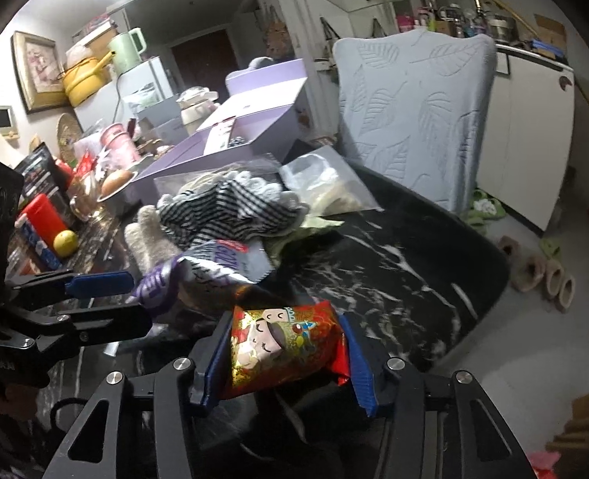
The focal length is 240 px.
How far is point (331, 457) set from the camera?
77 millimetres

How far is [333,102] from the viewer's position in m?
1.932

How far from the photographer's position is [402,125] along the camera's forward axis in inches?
16.94

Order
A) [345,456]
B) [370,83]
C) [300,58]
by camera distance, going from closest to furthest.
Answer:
[345,456] < [370,83] < [300,58]

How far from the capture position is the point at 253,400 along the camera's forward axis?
0.104m

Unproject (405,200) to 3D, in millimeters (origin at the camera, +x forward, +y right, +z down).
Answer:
(200, 101, -36)

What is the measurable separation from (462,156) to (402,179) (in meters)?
0.144

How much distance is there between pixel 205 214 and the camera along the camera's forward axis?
0.152m

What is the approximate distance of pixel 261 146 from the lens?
26.5 cm

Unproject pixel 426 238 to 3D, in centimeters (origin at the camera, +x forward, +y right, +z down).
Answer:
(16.1, 9.8, -0.2)

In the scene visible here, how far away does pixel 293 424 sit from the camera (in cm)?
9.2

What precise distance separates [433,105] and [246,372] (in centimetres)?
50.0

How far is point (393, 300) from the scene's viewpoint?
5.16 inches

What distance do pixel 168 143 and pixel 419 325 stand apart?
2.675ft

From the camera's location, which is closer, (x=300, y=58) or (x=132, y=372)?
(x=132, y=372)

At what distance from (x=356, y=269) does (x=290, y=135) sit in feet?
0.924

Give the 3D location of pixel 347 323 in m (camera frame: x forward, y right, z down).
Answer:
(0.101, 0.024, 0.037)

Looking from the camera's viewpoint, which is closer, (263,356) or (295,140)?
(263,356)

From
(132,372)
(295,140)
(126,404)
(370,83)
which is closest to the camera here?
(126,404)

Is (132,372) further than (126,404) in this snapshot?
Yes

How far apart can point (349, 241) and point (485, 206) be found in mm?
1432

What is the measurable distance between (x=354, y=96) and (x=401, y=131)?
178 millimetres

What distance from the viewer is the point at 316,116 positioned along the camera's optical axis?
1970 millimetres
